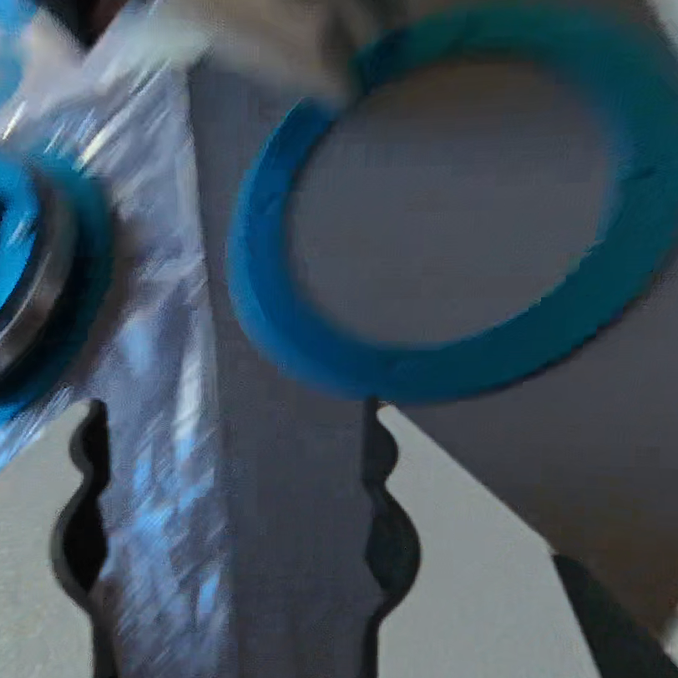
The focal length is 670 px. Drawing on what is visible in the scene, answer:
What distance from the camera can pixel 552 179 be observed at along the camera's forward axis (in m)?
0.20

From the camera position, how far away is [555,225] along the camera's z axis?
0.625 feet

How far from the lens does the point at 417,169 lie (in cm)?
21.1

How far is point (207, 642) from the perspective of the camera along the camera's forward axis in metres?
0.17

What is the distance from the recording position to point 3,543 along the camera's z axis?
8.4 cm

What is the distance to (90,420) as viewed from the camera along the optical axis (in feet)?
0.38
